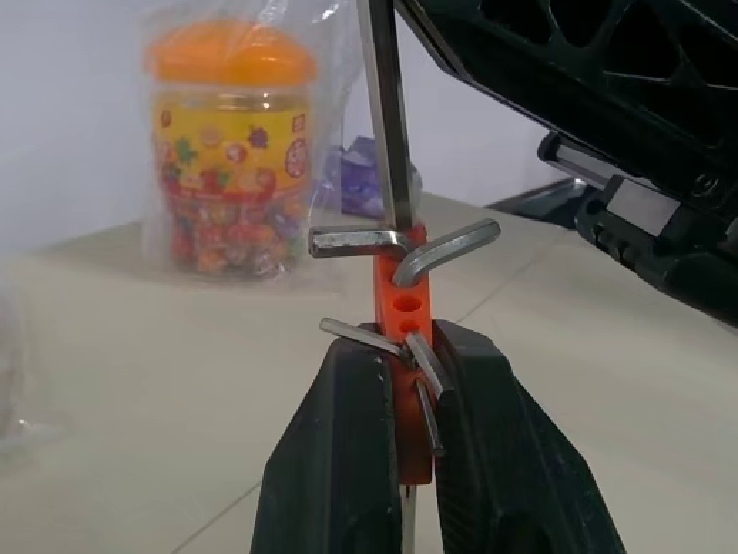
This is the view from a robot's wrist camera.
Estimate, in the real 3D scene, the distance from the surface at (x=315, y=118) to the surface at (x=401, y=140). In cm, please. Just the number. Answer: 43
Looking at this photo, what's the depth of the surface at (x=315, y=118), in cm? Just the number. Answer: 49
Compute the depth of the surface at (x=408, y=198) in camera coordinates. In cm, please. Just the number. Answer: 9
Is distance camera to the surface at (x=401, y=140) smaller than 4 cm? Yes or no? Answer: no
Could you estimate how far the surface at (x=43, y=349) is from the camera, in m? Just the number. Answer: 0.36
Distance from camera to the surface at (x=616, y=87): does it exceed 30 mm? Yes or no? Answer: yes
